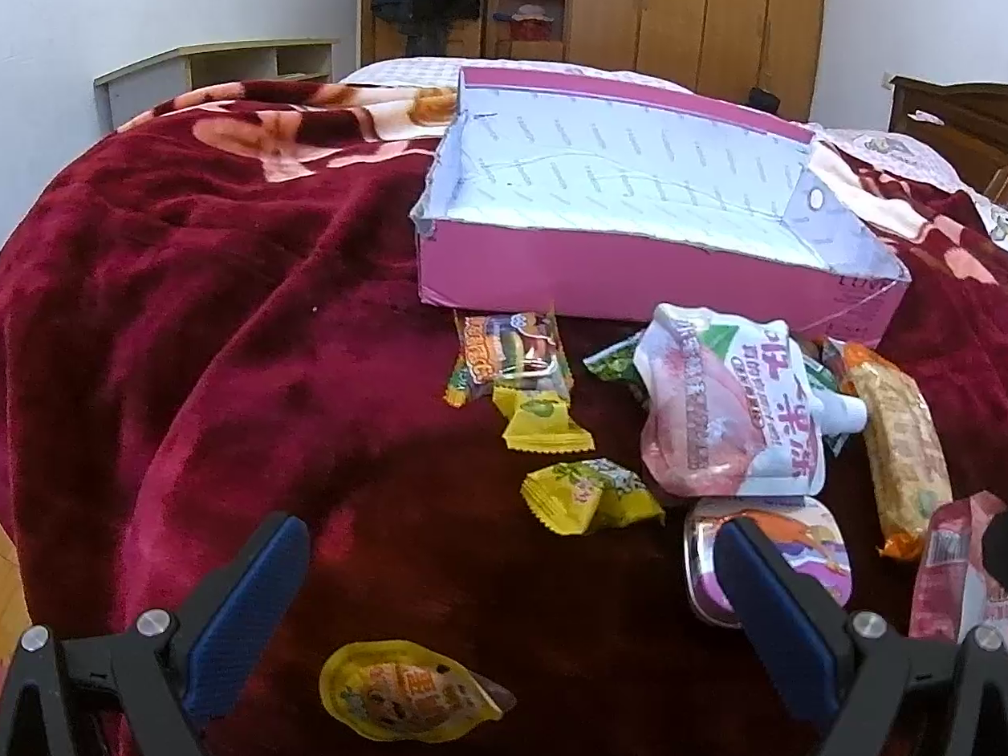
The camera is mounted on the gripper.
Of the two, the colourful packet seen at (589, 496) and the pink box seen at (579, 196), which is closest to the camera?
The colourful packet
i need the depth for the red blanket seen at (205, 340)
Approx. 20.8 centimetres
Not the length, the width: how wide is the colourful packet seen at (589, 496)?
Approx. 2.3 centimetres
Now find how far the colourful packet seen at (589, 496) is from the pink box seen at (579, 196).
Approx. 26.3 centimetres
